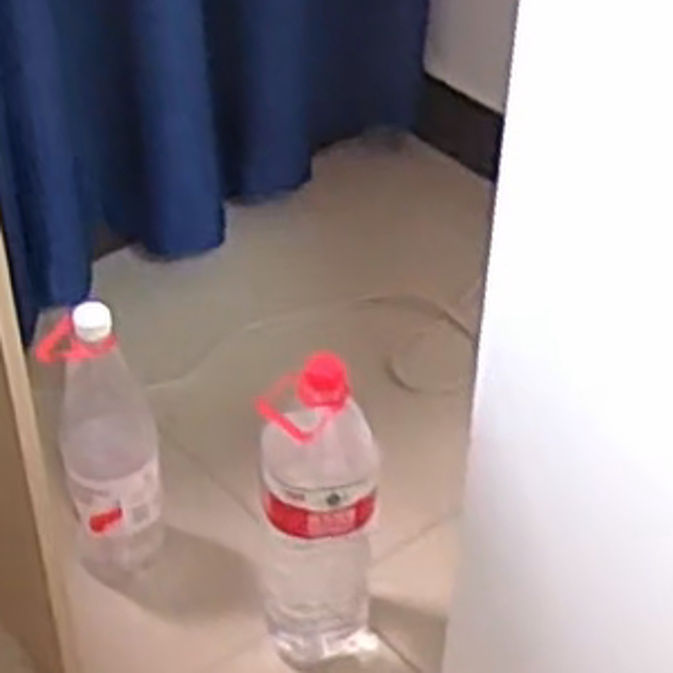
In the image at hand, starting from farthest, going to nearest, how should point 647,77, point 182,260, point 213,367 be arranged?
point 182,260
point 213,367
point 647,77

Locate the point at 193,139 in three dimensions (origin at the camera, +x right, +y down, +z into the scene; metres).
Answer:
(-0.165, -0.224, 1.654)

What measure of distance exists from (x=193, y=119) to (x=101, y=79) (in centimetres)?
14.4

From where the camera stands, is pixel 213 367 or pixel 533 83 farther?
pixel 213 367

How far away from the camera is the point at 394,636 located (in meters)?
1.32

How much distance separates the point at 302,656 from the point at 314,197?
692 millimetres

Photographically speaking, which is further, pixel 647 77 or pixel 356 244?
pixel 356 244

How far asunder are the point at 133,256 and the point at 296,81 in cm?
29.2

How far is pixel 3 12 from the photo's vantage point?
1398mm

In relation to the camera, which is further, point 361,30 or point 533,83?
point 361,30

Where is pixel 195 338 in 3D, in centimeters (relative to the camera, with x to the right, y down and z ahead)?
(-17.0, 0.3, 172.5)

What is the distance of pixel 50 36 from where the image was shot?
57.30 inches

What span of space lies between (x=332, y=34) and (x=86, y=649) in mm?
800

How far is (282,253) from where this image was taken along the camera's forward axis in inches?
70.62

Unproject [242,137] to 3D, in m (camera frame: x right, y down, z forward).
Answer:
(-0.113, -0.235, 1.725)

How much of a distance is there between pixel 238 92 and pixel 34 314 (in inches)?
14.20

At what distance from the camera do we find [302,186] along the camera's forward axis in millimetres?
1823

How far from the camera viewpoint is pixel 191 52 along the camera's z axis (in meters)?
1.59

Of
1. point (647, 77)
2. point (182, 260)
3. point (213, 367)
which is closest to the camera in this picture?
point (647, 77)

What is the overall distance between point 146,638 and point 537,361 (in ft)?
2.11

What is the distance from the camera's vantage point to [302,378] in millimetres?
1148

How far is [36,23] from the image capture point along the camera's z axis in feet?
4.71

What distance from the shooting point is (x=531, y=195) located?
86.5 centimetres
